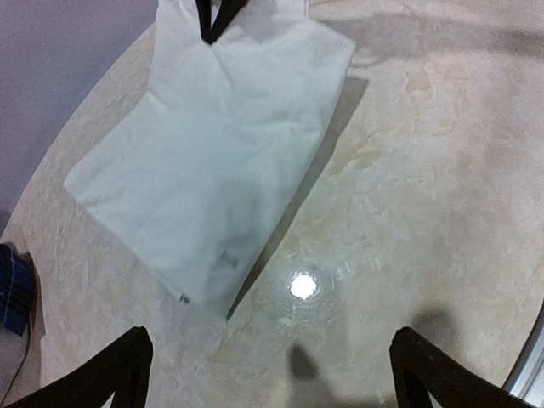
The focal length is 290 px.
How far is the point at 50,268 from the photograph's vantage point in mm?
319

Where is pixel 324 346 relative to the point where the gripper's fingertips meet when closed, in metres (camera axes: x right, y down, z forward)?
(0.041, 0.058, 0.105)

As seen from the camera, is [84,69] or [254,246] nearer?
[254,246]

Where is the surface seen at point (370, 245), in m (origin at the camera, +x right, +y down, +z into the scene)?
(0.079, 0.036, 0.216)

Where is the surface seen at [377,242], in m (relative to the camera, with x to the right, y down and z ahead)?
(0.085, 0.034, 0.215)

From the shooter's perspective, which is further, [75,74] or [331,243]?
[75,74]

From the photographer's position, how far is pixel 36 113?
40.4 cm

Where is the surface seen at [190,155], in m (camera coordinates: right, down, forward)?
(-0.077, -0.043, 0.273)

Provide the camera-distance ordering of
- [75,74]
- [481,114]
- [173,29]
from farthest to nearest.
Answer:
[75,74]
[173,29]
[481,114]

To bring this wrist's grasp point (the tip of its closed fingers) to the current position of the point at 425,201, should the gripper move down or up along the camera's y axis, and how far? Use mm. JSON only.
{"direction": "up", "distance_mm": 51}

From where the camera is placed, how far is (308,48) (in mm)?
227

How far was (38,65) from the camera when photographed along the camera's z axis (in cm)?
36.4

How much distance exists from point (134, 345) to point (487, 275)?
0.23m

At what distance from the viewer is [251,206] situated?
23.7cm

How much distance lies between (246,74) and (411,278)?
226 millimetres

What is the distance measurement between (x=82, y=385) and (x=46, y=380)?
381 mm

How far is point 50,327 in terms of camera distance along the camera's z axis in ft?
0.93

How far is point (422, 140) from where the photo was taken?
0.23 metres

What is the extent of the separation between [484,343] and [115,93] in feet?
1.86

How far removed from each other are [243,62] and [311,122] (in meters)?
0.09

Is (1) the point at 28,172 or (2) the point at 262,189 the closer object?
(2) the point at 262,189

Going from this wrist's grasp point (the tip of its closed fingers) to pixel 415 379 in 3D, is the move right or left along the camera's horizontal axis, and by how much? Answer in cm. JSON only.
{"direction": "right", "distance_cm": 5.0}

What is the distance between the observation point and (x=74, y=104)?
1.512 ft

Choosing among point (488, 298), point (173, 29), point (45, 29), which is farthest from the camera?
point (45, 29)

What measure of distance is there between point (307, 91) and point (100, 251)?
28.5 centimetres

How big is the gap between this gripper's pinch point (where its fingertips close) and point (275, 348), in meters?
0.13

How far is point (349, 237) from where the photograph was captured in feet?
0.73
